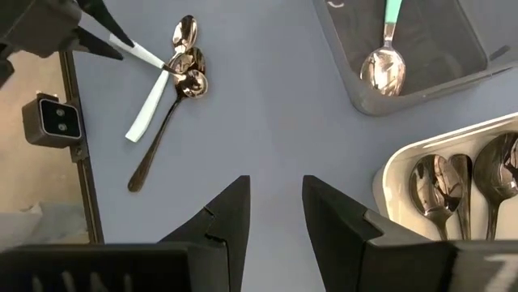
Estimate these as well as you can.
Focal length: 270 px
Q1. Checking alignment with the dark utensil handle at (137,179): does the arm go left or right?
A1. left

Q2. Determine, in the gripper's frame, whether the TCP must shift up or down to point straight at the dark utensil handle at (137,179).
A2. down

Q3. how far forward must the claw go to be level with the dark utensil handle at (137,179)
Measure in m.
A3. 0.167 m

